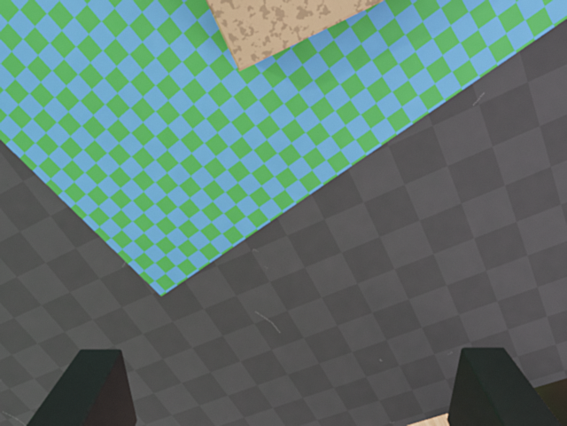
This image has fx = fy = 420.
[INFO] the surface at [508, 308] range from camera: 22.4 cm.
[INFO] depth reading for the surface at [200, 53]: 17.7 cm.
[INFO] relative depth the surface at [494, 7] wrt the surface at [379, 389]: -8.6 cm.
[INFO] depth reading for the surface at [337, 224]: 20.8 cm.
